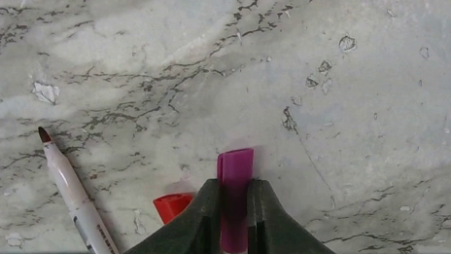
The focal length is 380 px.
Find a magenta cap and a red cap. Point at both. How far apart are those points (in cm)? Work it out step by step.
Magenta cap: at (234, 169), depth ≈ 14.9 cm
Red cap: at (172, 205), depth ≈ 15.0 cm
Offset across the image ≈ 2.8 cm
Depth offset = 15.0 - 14.9 = 0.1 cm
Total distance = sqrt(offset across the image^2 + depth offset^2) = sqrt(2.8^2 + 0.1^2) = 2.8 cm
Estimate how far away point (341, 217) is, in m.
0.155
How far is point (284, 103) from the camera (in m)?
0.148
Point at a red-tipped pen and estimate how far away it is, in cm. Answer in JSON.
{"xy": [73, 197], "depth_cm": 15.4}
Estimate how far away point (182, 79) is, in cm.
14.9
